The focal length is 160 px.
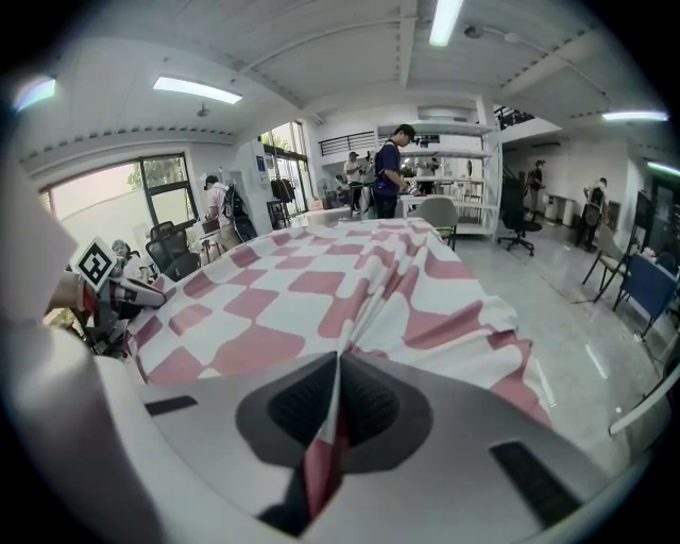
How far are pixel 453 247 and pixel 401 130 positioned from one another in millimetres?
1495

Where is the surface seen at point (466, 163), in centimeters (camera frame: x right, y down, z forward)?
(411.6, -364.3, 386.5)

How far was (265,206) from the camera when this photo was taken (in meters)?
3.668

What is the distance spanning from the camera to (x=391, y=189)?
1.722 meters

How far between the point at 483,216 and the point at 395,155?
224.8cm

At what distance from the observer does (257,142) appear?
3.526m

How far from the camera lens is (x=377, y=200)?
1.840 meters

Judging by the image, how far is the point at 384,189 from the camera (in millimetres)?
1733

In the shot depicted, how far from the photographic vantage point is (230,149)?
2.798m

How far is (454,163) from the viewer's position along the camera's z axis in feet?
14.952

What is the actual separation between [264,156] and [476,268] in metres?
5.684

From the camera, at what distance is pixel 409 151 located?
1.965m

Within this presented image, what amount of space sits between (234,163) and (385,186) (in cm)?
377.6

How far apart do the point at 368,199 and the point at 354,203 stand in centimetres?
229.7

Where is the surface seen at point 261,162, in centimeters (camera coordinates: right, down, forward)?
(-234.5, -323.4, 381.8)

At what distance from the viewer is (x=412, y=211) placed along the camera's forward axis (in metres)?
1.289

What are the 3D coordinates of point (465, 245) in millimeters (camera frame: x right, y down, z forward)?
(1932, -425, 2127)
